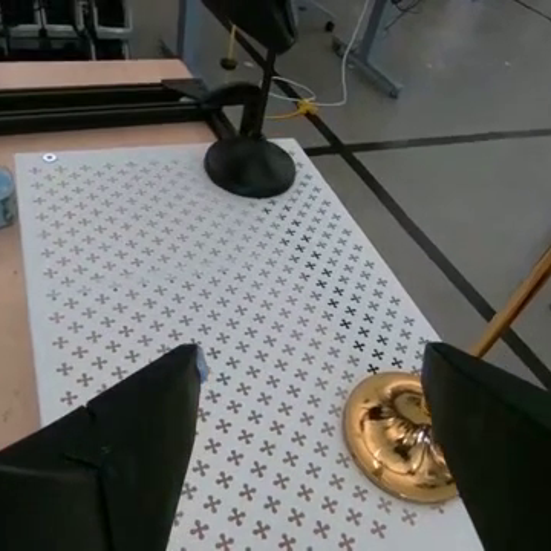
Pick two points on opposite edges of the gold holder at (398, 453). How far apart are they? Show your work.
True size: about 6.1 cm
Edges: (371, 377), (413, 500)
Size in pixels = sqrt((413 - 371)^2 + (500 - 377)^2) = 130 px
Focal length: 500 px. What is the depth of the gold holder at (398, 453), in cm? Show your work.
Depth = focal length * true size / size in pixels = 500 * 6.1 / 130 = 23.5 cm
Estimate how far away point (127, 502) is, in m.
0.07
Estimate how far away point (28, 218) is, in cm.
29.8
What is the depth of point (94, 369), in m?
0.24
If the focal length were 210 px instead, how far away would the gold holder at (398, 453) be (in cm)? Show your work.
Depth = focal length * true size / size in pixels = 210 * 6.1 / 130 = 9.9 cm
